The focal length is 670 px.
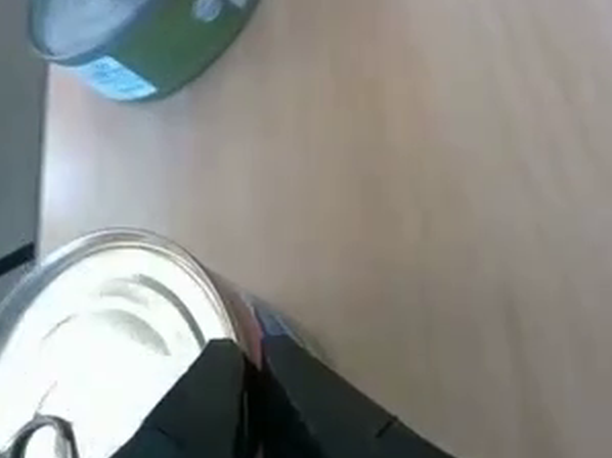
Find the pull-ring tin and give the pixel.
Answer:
(97, 362)

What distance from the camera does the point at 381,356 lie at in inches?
5.62

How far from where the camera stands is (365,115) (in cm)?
16.8

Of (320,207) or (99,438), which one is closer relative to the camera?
(99,438)

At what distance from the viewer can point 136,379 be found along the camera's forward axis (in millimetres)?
118

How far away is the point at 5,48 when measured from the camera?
103.11 inches

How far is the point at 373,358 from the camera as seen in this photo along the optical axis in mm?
143

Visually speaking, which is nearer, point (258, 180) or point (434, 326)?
point (434, 326)

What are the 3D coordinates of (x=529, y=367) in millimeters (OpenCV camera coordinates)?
(40, 25, 127)

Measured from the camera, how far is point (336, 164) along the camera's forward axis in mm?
167

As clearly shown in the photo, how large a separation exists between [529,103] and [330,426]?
0.096 m

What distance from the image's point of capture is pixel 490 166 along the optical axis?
0.146 meters

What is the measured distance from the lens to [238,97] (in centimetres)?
19.5

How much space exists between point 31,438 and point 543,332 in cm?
10.0

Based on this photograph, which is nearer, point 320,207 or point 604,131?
point 604,131

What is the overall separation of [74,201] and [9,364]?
0.322ft

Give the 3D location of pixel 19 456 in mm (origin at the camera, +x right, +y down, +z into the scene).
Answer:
(-57, 46, 123)

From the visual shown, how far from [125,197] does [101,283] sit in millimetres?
82
